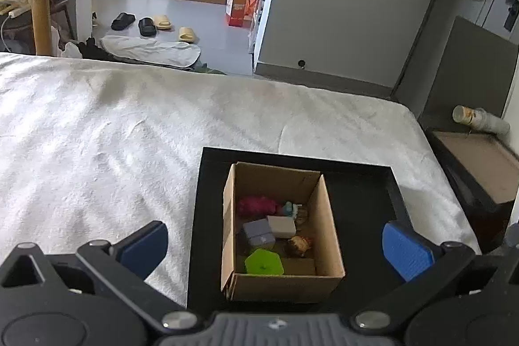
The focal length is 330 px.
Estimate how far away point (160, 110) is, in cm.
79.4
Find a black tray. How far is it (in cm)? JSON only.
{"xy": [391, 185], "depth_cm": 71.2}
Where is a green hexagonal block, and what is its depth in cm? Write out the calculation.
Position in the image: (262, 261)
Edges: (244, 261), (281, 261)
Span in pixels = 281 - 244 = 37 px
Physical span ~ 5.4 cm
Distance = focal length * physical span / span in pixels = 330 * 5.4 / 37 = 48.2 cm
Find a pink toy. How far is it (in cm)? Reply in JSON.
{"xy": [253, 204], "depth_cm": 56.4}
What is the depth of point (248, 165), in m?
0.55
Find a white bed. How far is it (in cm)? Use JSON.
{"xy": [81, 136], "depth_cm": 65.9}
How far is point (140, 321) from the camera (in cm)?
5.6
